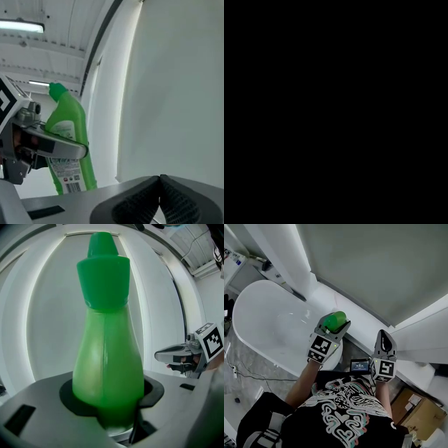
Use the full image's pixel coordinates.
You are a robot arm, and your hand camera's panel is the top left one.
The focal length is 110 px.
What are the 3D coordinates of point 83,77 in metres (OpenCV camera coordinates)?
(-0.973, -1.139, 3.785)

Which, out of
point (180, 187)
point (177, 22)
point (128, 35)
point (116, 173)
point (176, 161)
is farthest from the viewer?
point (128, 35)

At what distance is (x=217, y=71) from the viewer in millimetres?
184

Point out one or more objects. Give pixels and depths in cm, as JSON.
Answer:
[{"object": "bottle", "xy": [74, 115], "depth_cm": 19.9}]

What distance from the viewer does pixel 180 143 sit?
266mm

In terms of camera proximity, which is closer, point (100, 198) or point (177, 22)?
point (100, 198)

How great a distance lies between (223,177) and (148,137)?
31.4 cm

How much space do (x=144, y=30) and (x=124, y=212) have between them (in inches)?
37.46

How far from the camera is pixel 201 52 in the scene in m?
0.24

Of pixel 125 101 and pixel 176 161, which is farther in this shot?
pixel 125 101

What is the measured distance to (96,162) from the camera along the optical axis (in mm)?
748

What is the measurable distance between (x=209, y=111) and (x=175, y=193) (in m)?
0.24

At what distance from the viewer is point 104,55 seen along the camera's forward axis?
855 millimetres

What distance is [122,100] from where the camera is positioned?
0.78 metres

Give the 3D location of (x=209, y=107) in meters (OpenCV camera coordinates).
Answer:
(0.236, -0.017, 0.196)

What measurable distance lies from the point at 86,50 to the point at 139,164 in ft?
9.61

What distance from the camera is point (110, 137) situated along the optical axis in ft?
2.53

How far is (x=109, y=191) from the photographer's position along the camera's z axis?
0.08 metres
